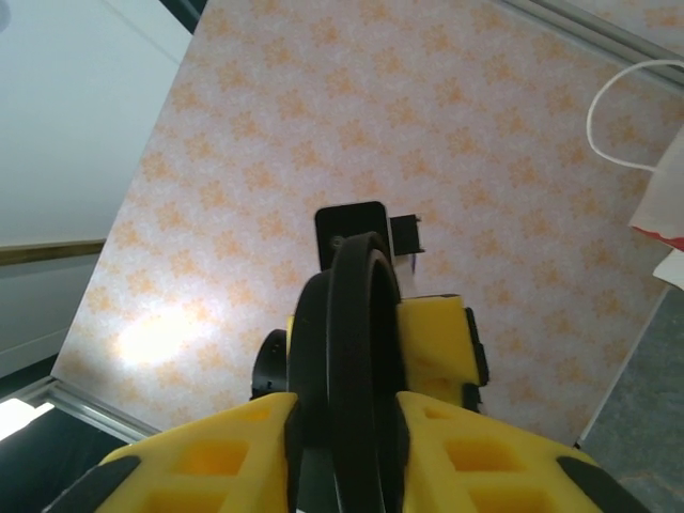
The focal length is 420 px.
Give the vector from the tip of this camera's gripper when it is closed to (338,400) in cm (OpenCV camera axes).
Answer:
(-0.2, -0.5, -0.7)

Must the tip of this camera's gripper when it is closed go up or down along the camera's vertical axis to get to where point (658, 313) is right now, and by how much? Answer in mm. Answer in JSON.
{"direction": "down", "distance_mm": 63}

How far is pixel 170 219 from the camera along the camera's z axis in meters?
0.792

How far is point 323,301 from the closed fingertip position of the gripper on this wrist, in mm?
30

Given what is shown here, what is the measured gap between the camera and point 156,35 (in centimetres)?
249.6

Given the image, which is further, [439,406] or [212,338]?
[212,338]

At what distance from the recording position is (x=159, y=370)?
815 millimetres

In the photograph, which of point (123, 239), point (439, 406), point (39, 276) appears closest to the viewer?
point (439, 406)

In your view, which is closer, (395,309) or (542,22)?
(395,309)

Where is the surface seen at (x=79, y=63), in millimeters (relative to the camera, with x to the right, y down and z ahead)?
(-1478, -1050, 2292)

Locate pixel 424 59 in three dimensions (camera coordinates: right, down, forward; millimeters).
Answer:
(140, -346, 743)

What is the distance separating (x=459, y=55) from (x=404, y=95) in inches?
4.69

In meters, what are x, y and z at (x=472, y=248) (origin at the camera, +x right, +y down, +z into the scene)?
(0.231, -0.008, 0.762)

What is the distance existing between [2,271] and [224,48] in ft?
8.850

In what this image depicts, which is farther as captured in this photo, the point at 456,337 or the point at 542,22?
the point at 542,22

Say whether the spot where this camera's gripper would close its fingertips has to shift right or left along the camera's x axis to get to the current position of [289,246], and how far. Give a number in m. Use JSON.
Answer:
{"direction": "left", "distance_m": 0.107}

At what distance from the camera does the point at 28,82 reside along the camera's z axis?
2191 mm

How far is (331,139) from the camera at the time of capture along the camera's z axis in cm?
76.2

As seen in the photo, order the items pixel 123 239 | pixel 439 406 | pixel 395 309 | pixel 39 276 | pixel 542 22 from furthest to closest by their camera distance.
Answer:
pixel 39 276
pixel 123 239
pixel 542 22
pixel 395 309
pixel 439 406

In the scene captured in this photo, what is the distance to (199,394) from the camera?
0.813 m

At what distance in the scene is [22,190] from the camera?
8.351 feet

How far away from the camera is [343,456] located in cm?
8.2

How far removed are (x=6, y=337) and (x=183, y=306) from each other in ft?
9.422

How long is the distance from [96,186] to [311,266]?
2.756 meters

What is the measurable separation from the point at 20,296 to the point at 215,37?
9.518 feet

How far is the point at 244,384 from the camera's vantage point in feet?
2.652

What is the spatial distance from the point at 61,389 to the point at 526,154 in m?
1.004
